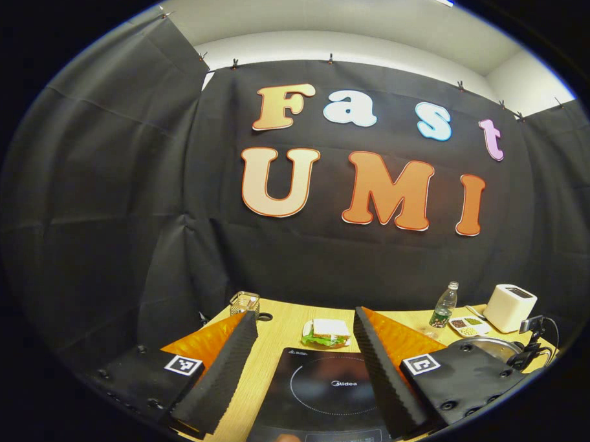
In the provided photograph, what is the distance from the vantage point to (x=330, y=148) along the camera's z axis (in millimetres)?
759

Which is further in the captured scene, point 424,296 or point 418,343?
point 424,296

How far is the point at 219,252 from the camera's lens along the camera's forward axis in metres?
0.864

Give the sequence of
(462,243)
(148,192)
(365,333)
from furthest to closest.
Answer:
(462,243) → (148,192) → (365,333)

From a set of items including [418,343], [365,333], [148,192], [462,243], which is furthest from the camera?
[462,243]

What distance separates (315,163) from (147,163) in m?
0.646

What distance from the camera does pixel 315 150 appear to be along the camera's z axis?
767 mm

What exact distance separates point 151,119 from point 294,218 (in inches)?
28.83

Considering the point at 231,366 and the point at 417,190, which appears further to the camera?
the point at 417,190

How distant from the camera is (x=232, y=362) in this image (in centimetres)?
8.1

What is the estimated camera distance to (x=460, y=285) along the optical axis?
2.295ft

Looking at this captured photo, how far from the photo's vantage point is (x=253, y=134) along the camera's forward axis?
806mm

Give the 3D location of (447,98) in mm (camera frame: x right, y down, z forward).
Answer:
(766, -715, 649)

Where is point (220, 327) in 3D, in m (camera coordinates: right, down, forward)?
(-0.048, 0.077, 0.110)

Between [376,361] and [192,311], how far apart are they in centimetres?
96.9

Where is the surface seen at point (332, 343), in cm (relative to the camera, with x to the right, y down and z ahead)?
(9.3, 35.4, 43.4)

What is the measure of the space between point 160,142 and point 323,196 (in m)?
0.690

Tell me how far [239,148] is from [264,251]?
19.91 inches

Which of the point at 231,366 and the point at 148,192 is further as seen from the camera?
the point at 148,192

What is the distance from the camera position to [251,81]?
79.9 cm

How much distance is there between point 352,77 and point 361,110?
240 millimetres

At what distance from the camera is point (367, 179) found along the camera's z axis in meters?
0.741

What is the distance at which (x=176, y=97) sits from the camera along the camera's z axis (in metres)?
0.630
